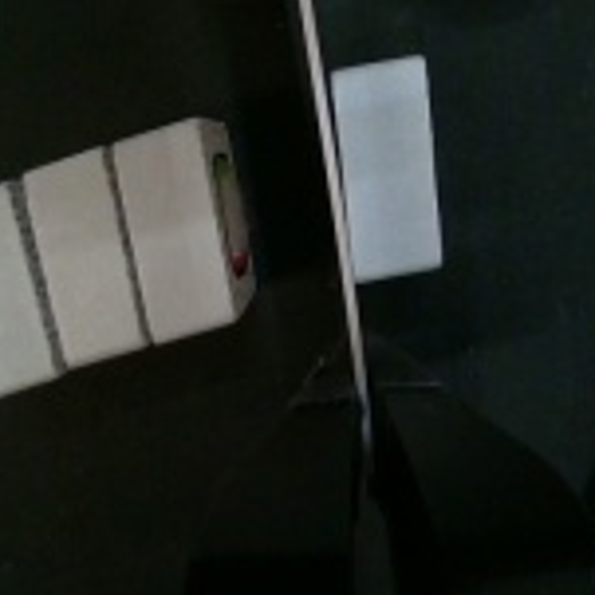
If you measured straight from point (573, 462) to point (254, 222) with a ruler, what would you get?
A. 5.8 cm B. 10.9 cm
B
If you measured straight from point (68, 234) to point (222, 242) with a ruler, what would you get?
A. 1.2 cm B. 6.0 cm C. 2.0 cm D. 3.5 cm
D
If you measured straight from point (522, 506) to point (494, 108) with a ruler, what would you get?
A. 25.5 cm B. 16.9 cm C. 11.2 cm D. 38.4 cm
C
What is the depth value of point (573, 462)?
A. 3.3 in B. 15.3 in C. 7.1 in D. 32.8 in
C
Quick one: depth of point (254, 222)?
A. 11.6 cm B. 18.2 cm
B
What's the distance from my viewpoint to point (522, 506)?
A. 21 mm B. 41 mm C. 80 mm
C
